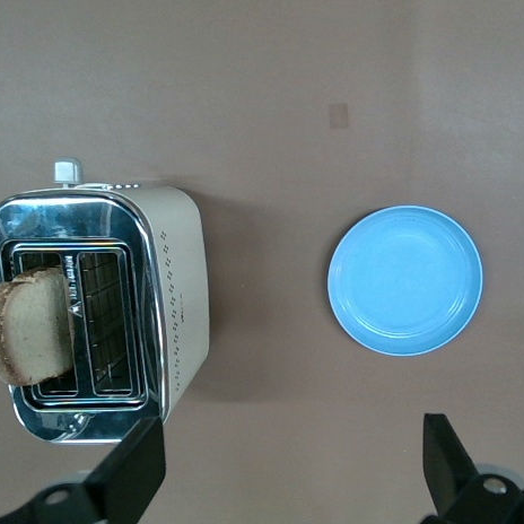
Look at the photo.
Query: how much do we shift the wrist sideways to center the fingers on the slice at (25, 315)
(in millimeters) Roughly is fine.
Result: left 249 mm
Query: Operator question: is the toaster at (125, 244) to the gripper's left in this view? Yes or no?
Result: yes
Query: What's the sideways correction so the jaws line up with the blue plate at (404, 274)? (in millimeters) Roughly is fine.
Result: right 115 mm
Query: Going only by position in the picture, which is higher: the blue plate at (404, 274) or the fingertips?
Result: the blue plate at (404, 274)
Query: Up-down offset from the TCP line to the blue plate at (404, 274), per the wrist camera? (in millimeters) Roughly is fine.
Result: up 4 mm
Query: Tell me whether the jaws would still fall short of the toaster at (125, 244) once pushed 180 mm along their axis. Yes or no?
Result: yes
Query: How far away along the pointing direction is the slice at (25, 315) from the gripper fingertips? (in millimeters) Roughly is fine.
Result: ~210 mm
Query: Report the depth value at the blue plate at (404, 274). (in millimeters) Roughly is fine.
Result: ~577 mm
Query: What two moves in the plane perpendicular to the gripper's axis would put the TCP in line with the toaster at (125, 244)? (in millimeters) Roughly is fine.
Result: left 168 mm; up 54 mm
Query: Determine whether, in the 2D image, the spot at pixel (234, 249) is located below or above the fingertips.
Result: above
